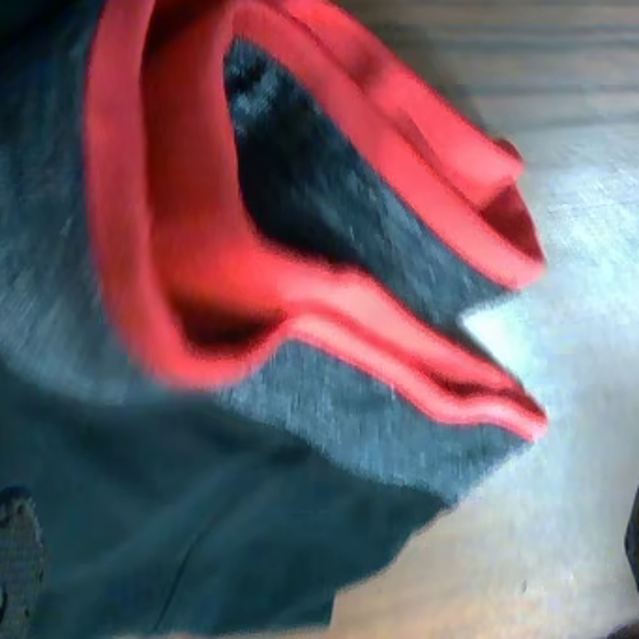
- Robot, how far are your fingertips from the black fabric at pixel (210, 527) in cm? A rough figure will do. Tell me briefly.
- Looks like 13 cm.
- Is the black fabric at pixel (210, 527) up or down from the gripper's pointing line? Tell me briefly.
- Move the gripper down.
